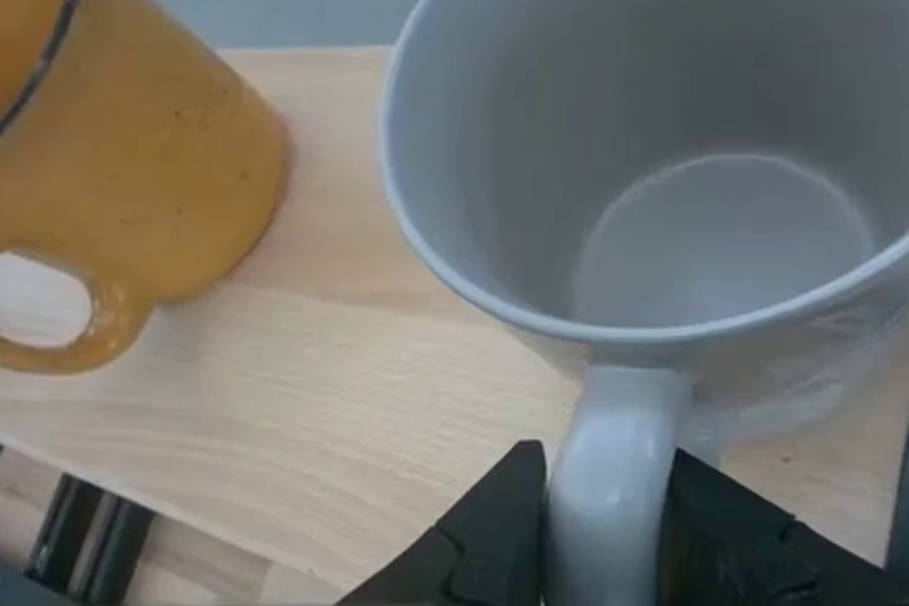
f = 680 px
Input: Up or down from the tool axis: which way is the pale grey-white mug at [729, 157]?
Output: Up.
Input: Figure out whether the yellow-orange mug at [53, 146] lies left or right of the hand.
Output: Left.
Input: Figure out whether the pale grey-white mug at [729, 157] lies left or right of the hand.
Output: Right.
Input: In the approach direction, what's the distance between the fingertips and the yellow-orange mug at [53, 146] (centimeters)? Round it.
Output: 9 centimeters.
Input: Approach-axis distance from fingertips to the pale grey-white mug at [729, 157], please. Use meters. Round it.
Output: 0.08 meters.
